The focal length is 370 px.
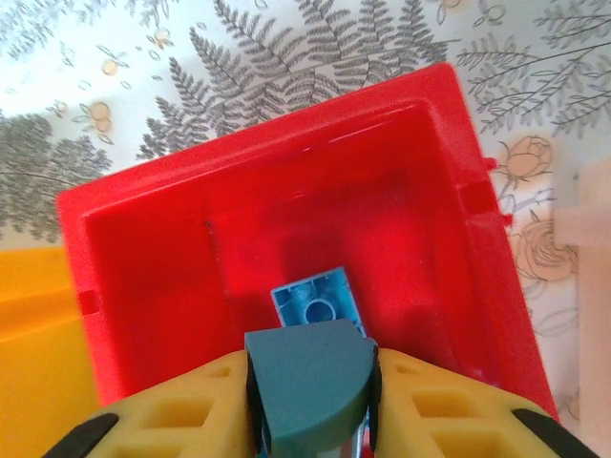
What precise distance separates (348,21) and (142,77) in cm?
10.9

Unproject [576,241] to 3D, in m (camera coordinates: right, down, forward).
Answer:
(0.111, 0.005, 0.152)

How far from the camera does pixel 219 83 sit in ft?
0.607

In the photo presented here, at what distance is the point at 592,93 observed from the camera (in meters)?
0.152

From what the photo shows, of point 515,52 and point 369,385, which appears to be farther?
point 515,52

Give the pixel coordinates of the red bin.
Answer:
[286, 180]

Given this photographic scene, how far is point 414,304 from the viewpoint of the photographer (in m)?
0.162

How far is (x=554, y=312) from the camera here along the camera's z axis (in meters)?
0.155

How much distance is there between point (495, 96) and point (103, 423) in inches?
6.92

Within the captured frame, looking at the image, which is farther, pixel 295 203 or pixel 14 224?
pixel 14 224

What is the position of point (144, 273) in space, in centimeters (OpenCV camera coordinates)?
(-5.5, 1.5, 12.5)

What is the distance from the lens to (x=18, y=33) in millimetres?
209

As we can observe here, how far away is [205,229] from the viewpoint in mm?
174

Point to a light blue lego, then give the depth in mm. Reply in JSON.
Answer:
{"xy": [315, 300], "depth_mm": 150}

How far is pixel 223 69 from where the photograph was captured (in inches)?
7.26

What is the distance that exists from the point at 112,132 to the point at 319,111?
0.486ft

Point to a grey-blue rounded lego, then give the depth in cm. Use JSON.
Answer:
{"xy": [310, 377], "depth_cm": 7.8}

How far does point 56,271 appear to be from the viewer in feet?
0.542

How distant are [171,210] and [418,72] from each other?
0.085 metres

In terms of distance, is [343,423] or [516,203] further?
[516,203]
